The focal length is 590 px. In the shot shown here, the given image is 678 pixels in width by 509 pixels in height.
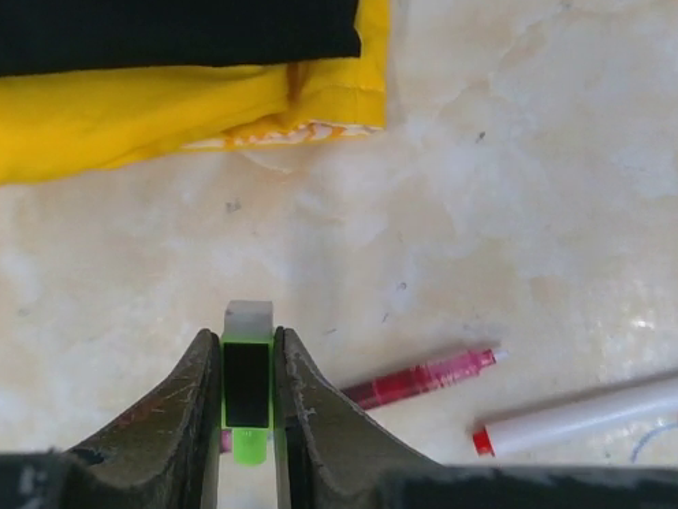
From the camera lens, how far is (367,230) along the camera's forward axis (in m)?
0.20

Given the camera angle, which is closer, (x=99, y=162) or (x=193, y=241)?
(x=99, y=162)

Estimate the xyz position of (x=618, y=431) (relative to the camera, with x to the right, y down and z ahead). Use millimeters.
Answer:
(87, 56, 196)

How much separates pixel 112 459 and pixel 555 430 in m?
0.16

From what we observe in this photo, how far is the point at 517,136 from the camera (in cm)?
19.6

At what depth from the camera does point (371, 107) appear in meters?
0.19

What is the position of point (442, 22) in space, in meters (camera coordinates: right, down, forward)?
(0.033, -0.075, 0.198)

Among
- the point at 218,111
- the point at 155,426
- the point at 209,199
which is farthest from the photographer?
the point at 209,199

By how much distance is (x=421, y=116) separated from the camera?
0.20 meters

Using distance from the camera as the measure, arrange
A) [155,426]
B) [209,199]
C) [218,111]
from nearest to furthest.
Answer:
[155,426] < [218,111] < [209,199]

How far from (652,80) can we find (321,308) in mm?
124

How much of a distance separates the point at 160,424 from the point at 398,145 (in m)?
0.14

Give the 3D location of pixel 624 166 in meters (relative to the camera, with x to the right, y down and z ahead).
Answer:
(0.086, -0.027, 0.192)

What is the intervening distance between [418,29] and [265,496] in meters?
0.17

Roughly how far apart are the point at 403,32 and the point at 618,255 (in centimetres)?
9.8

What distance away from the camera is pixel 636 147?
191 mm

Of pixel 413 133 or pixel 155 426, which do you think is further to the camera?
pixel 413 133

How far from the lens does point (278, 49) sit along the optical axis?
7.04 inches

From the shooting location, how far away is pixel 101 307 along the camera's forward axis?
8.72 inches

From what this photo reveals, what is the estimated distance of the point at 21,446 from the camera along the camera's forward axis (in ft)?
0.76

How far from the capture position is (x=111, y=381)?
0.730 feet

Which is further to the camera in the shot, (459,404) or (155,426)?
(459,404)
